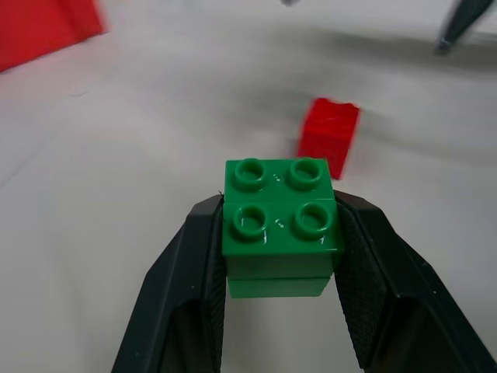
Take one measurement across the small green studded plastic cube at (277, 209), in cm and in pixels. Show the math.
Real size ≈ 3.5 cm
Endpoints: (270, 160), (287, 279)
Apparent size = √((287 − 270)² + (279 − 160)²) = 120 px
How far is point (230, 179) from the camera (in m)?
0.091
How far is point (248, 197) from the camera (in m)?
0.087
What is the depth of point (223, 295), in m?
0.074
